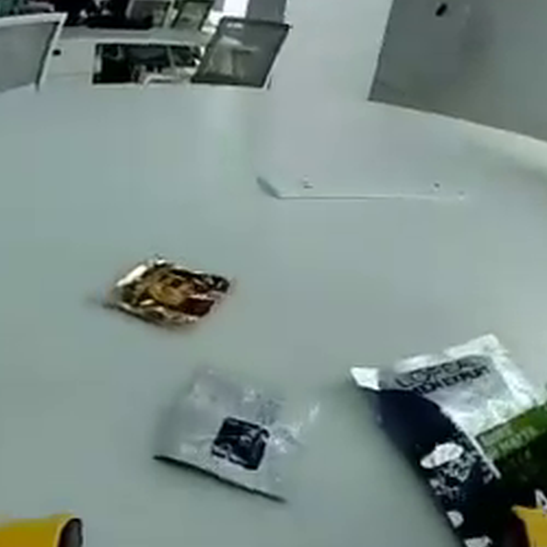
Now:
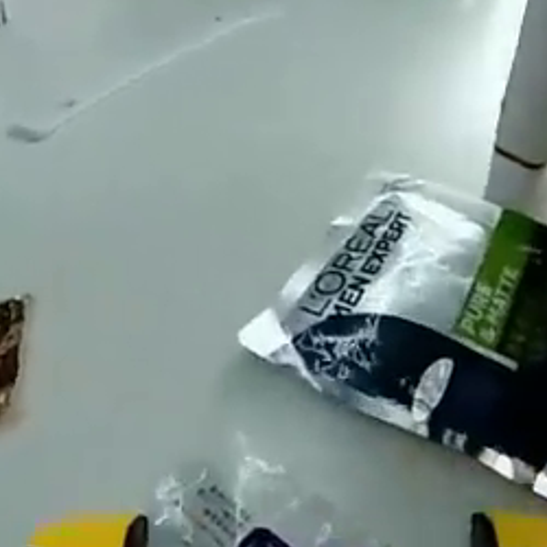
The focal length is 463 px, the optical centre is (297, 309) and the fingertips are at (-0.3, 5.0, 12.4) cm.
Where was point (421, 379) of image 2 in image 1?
[438, 447]
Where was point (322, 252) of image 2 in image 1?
[428, 359]
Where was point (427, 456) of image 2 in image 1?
[419, 482]
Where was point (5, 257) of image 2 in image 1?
[225, 252]
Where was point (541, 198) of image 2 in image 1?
out of view
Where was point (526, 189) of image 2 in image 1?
out of view
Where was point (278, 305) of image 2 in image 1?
[385, 369]
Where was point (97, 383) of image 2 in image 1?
[254, 347]
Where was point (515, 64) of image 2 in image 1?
out of view
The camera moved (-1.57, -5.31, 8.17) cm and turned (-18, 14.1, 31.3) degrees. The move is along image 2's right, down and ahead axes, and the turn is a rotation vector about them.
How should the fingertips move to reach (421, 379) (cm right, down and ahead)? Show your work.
Same point in image 1: (438, 447)
Lens distortion: significant, but it mostly cancels in the depth
With the camera's turn undone = (438, 447) rotated by (18, -14.1, -31.3) degrees = (332, 244)
Parallax in y = 244 - 379 = -135 px
Pixels from centre = 244 - 309 = -65 px
Depth = (focal length * move down - pixels from centre * move ahead) / parallax = (463 * (-5.31) - (-65) * 8.17) / (-135) = (-2458.53 - (-531.05)) / (-135) = -1927.48 / (-135) = 14.3 cm
Right of the camera ≈ 4.0 cm
Down from the camera ≈ 2.3 cm
Offset = (right, down, depth) - fingertips = (4.0, 2.3, 14.3) - (-0.3, 5.0, 12.4) = (4.3, -2.7, 1.9) cm
Between the fingers? no
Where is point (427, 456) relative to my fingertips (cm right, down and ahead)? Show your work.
Same point in image 1: (419, 482)
Lens distortion: significant, but it mostly cancels in the depth
With the camera's turn undone = (419, 482) rotated by (18, -14.1, -31.3) degrees = (332, 281)
Parallax in y = 281 - 456 = -175 px
Pixels from centre = 281 - 309 = -28 px
Depth = (focal length * move down - pixels from centre * move ahead) / parallax = (463 * (-5.31) - (-28) * 8.17) / (-175) = (-2458.53 - (-228.76)) / (-175) = -2229.77 / (-175) = 12.7 cm
Right of the camera ≈ 3.8 cm
Down from the camera ≈ 4.3 cm
Offset = (right, down, depth) - fingertips = (3.8, 4.3, 12.7) - (-0.3, 5.0, 12.4) = (4.1, -0.7, 0.3) cm
Between the fingers? maybe
